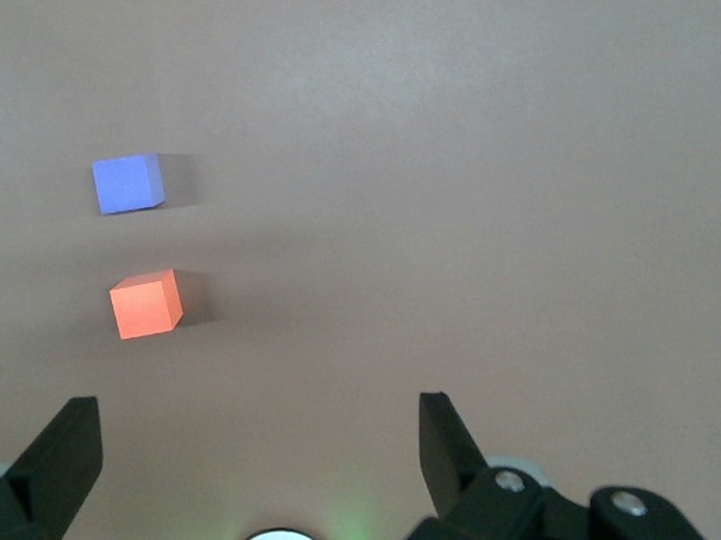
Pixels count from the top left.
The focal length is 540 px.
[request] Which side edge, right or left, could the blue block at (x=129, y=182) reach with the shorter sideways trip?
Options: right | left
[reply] left
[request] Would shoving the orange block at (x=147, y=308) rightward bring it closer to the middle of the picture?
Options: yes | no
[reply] yes
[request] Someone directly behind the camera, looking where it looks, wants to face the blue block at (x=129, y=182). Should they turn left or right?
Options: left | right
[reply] left
